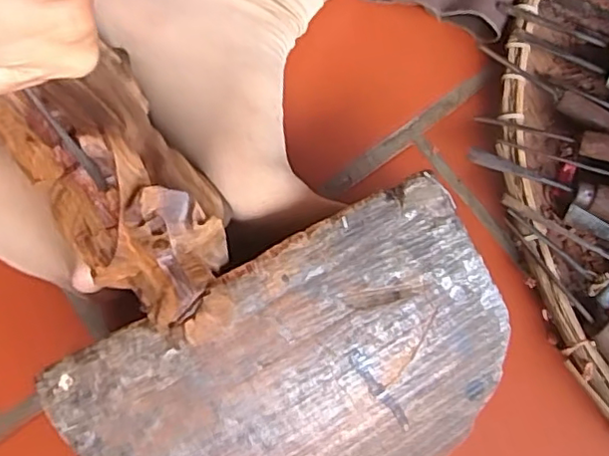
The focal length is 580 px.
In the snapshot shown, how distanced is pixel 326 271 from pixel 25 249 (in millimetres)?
162

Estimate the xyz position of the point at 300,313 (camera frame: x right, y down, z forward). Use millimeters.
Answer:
(1, 39, 280)

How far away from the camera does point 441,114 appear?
0.36 metres

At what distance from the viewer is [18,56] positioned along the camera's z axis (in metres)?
0.17

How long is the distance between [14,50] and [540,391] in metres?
0.28

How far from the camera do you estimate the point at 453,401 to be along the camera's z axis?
0.30 meters

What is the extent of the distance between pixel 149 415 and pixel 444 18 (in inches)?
11.44

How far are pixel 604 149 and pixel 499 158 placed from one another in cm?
6.1

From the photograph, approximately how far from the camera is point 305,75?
1.337ft

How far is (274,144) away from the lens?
324 mm

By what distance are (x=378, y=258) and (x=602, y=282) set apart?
126 mm

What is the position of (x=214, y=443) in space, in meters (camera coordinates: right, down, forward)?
(-0.036, 0.098, 0.285)

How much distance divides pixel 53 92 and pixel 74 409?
13.9cm

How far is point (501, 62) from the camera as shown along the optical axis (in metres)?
0.34

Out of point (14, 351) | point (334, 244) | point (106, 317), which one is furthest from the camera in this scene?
point (14, 351)

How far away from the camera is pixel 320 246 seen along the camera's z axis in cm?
27.8

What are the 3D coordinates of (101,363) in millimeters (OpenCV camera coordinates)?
(-82, 58, 281)

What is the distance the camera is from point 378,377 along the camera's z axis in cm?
28.6

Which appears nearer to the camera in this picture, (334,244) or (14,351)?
(334,244)

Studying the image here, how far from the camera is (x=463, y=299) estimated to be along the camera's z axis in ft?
0.93

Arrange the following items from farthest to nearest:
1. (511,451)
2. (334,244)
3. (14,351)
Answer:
(14,351) → (511,451) → (334,244)

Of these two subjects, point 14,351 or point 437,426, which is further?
point 14,351

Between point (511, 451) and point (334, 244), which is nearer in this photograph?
point (334, 244)
